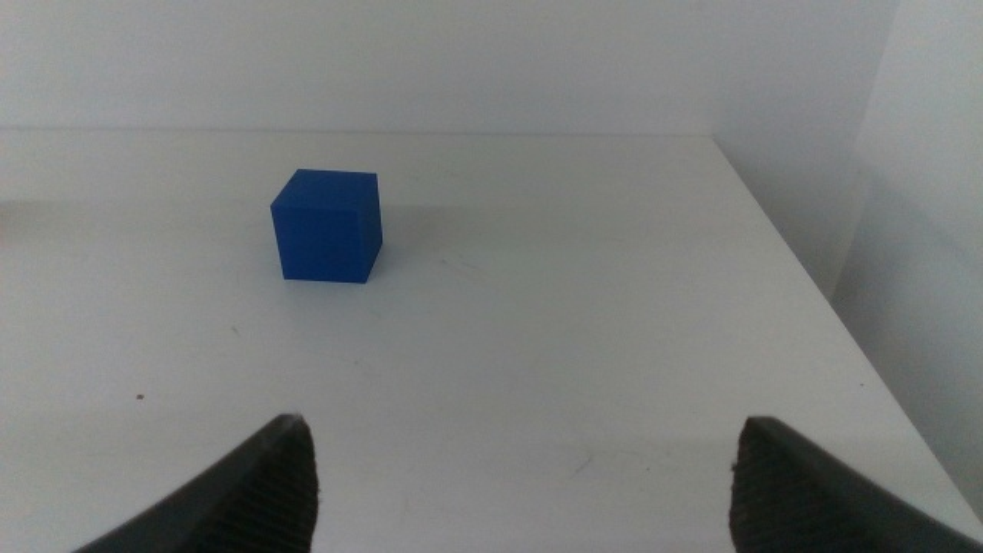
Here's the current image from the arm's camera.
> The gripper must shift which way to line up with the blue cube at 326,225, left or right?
left
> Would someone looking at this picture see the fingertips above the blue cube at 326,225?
no
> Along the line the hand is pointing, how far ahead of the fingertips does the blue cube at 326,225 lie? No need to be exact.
29 centimetres
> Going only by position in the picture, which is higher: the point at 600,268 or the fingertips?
the point at 600,268
